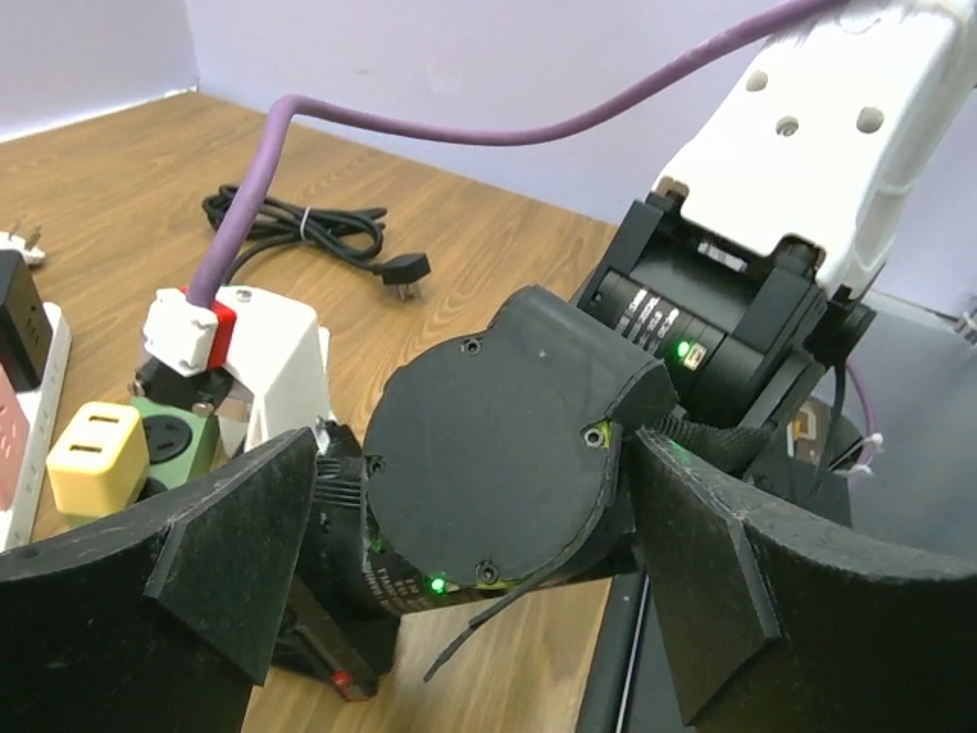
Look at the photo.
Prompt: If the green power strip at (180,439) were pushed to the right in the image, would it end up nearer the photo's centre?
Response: Yes.

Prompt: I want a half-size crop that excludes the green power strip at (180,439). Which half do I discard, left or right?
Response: Left.

